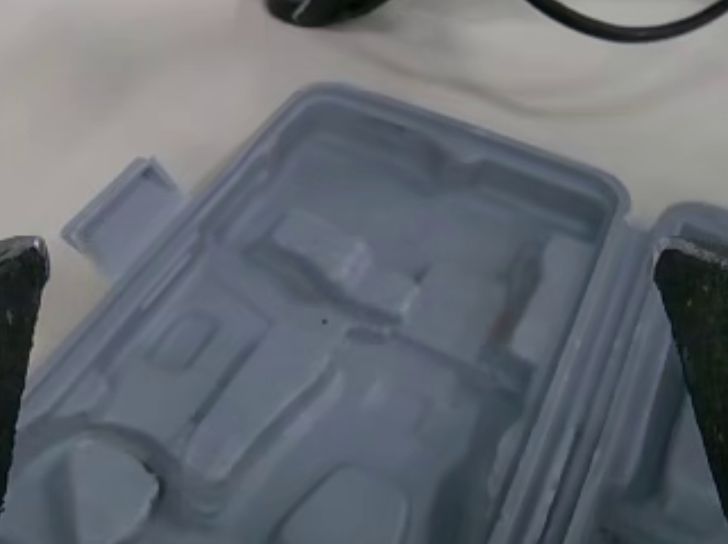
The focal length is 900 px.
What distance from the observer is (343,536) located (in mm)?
218

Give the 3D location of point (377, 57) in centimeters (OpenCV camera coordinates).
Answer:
(0.5, -8.9, 36.8)

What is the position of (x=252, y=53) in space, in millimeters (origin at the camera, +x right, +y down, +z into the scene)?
(-46, -91, 364)

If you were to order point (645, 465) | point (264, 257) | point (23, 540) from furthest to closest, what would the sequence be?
point (264, 257)
point (645, 465)
point (23, 540)

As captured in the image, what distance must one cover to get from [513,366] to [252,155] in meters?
0.11

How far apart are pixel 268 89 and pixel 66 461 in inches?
7.00

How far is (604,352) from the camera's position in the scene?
253 mm

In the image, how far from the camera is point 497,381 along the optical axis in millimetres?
252

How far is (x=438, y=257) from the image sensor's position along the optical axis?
0.28 meters

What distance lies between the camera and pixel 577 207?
30.0 centimetres

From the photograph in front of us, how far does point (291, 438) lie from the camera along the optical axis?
23.4 cm

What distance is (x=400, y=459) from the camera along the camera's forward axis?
0.23 m

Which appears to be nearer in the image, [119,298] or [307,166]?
[119,298]

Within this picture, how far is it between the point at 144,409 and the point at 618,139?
0.21m

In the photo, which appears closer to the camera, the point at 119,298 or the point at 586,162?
the point at 119,298

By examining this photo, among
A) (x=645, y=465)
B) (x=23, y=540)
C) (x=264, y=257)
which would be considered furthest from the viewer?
(x=264, y=257)

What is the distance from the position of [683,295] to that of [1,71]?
1.026ft

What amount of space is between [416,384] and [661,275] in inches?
5.81

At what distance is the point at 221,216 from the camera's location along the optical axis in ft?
0.92

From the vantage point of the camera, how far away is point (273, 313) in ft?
0.85

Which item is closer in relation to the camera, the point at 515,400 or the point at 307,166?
the point at 515,400

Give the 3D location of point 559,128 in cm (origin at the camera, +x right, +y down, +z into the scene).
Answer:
(7.3, -5.5, 34.6)

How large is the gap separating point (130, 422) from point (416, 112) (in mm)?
150
